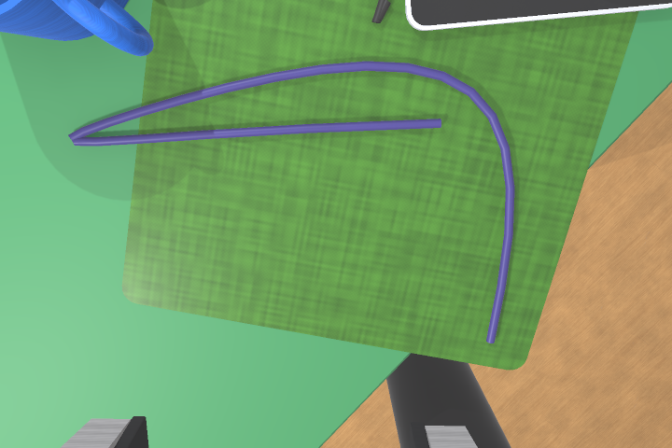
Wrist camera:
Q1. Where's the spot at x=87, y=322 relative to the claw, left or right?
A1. left

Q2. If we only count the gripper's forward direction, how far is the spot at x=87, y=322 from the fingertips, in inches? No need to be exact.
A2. 9 inches

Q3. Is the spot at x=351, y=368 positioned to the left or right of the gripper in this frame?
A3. right

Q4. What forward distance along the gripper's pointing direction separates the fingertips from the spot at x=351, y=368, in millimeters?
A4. 240 millimeters

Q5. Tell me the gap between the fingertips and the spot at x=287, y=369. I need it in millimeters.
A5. 271 millimeters

